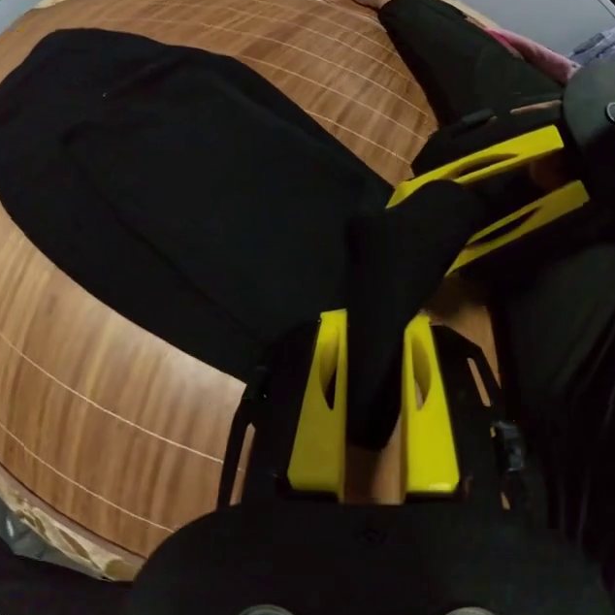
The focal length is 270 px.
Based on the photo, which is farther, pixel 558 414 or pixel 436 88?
pixel 436 88

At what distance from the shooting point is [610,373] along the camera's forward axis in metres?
0.15

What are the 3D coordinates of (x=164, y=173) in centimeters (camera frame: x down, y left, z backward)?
(-11.0, 12.4, -20.2)

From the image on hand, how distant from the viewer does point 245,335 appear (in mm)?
225

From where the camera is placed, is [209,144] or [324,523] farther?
[209,144]

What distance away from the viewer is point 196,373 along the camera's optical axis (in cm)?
21.8

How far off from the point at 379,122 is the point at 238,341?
0.34 meters

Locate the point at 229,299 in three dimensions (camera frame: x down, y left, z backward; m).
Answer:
(-0.007, 0.064, -0.221)

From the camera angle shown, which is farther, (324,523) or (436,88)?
(436,88)

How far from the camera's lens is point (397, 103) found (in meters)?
0.34

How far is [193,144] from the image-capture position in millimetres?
216

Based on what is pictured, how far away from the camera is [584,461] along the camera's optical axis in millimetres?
131

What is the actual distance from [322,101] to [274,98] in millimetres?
71

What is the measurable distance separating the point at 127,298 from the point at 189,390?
0.09m

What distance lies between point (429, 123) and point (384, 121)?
8.9cm

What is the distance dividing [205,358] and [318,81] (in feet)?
1.26

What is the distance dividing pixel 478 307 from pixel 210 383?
1.054ft

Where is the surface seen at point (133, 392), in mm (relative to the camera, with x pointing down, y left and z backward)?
(67, 150, -204)

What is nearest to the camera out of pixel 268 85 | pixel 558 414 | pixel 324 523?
pixel 324 523

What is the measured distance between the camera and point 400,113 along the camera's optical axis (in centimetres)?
33.7

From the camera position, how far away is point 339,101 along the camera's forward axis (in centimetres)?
31.8

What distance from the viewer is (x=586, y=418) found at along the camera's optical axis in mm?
154

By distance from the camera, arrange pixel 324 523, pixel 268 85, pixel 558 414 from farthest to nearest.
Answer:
pixel 268 85, pixel 558 414, pixel 324 523
